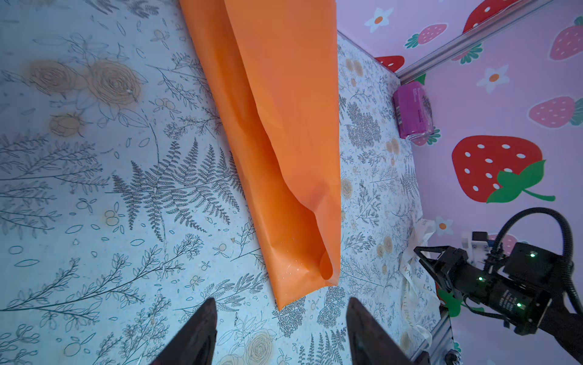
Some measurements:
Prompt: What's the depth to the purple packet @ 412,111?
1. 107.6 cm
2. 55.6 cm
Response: 2

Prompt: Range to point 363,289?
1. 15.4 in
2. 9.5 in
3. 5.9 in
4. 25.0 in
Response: 1

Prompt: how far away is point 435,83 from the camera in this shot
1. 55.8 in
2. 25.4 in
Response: 2

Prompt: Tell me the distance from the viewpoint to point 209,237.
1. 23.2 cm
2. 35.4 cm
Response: 1

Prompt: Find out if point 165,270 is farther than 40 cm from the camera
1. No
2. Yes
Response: 1

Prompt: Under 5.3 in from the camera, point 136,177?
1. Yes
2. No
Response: 2

